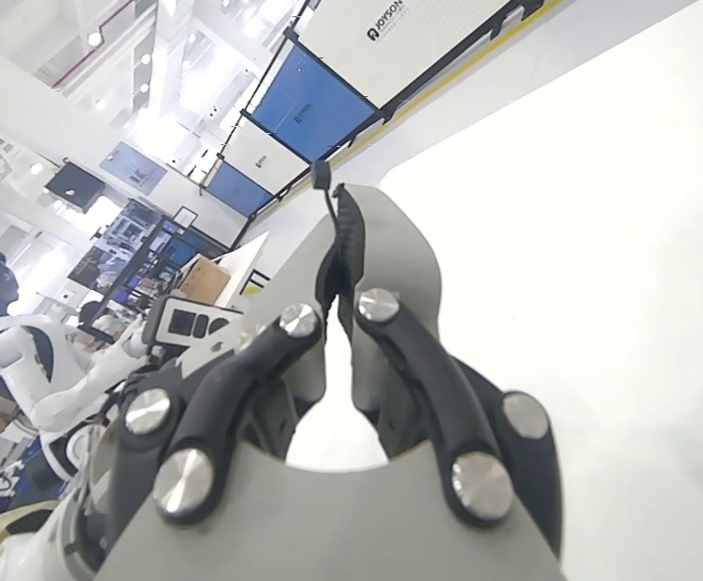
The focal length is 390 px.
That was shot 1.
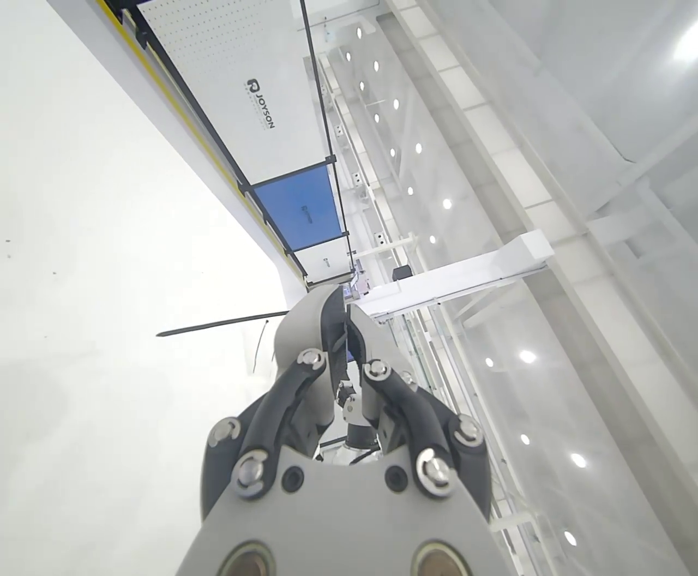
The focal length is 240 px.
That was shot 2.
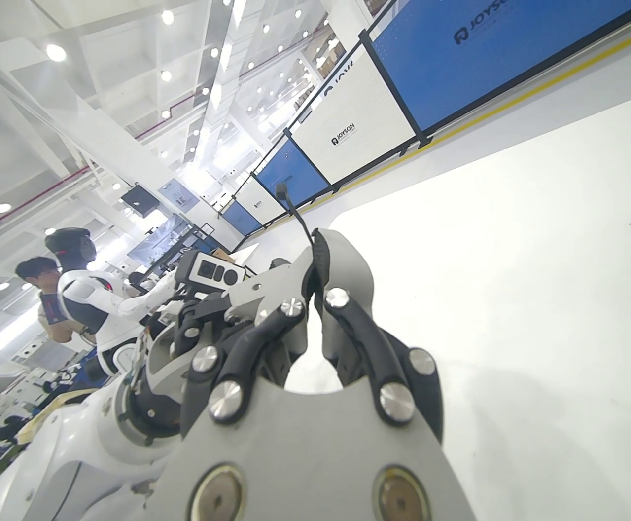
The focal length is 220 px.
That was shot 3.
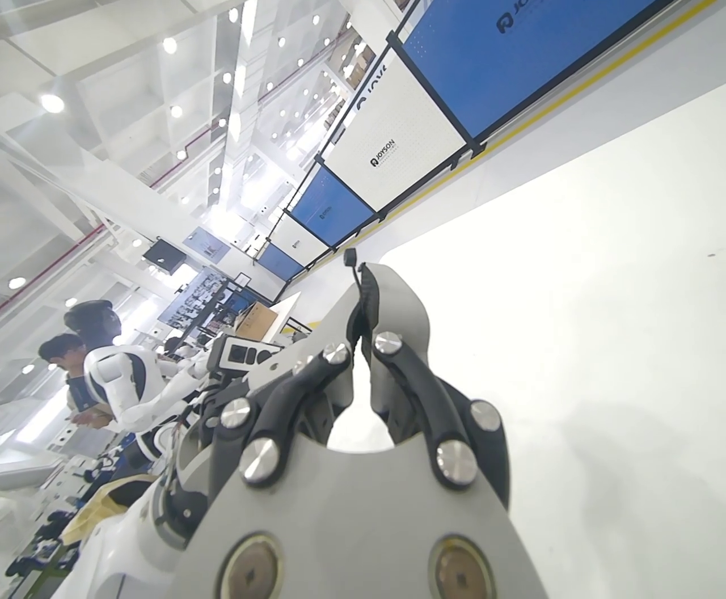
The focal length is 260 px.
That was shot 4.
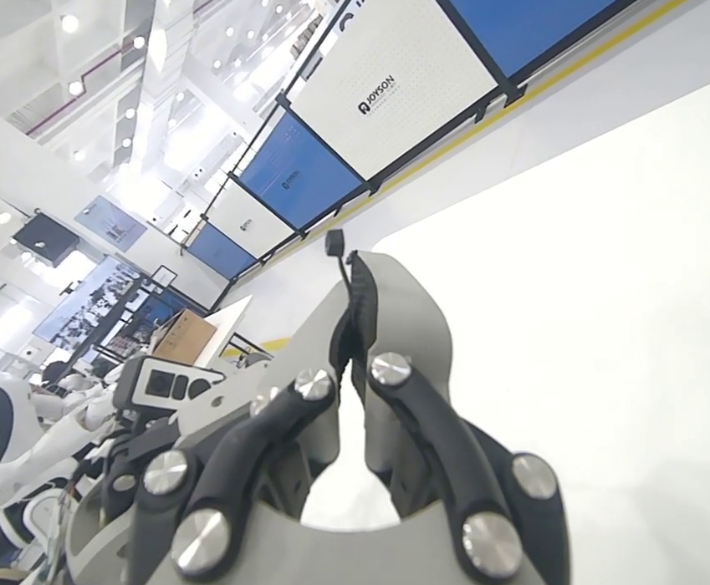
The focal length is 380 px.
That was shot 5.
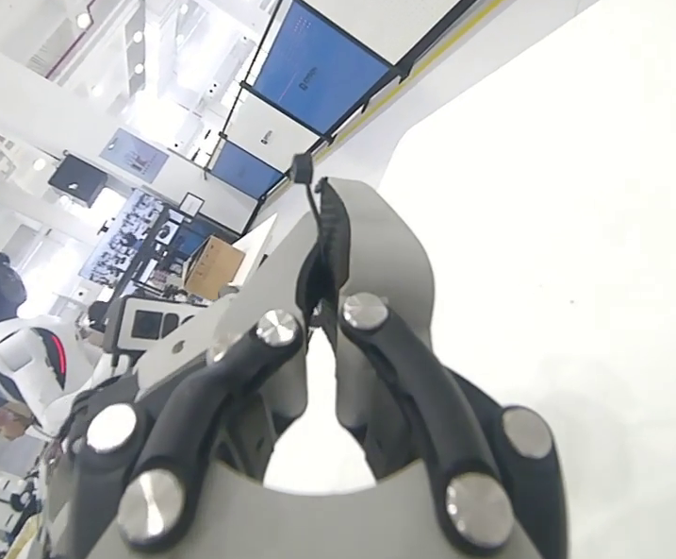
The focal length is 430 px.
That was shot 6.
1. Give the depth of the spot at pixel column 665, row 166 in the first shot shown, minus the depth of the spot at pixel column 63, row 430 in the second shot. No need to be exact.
9 cm
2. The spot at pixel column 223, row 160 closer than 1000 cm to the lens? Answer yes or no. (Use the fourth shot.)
Yes
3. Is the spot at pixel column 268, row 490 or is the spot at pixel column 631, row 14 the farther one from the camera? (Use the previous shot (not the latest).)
The spot at pixel column 631, row 14
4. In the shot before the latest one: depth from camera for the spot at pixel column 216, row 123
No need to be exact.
550 cm
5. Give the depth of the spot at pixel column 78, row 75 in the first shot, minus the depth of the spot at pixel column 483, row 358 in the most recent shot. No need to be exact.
381 cm
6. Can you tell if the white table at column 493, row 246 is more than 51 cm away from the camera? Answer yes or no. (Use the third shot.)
No
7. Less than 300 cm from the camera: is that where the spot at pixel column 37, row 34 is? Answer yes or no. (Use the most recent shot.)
No
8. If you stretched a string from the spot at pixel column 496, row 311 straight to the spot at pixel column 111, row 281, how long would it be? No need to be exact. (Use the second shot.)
437 cm
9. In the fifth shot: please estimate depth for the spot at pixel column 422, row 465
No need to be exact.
8 cm
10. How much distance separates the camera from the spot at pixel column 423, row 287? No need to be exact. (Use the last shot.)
10 cm
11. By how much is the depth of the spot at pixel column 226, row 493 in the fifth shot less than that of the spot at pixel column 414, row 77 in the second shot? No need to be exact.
394 cm
